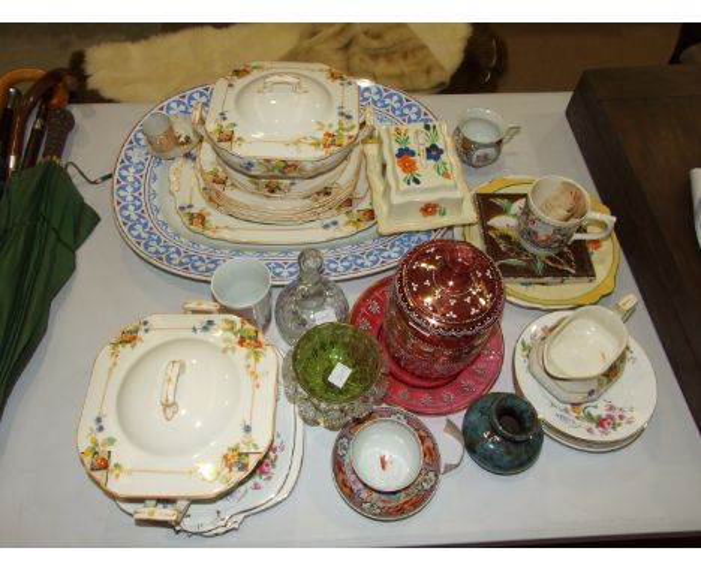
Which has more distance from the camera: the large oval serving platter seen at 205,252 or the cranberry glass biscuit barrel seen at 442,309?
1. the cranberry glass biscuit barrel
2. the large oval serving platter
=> 2. the large oval serving platter
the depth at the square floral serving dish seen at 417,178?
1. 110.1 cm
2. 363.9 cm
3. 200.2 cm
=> 1. 110.1 cm
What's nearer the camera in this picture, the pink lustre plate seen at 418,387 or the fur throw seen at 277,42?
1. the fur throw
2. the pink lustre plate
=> 2. the pink lustre plate
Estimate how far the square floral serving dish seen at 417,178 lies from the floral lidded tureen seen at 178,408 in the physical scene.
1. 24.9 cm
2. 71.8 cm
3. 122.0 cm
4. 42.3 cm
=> 4. 42.3 cm
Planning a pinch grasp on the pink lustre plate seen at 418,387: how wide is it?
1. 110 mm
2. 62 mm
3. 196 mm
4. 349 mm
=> 3. 196 mm
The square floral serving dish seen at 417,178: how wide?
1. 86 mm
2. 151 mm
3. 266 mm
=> 2. 151 mm
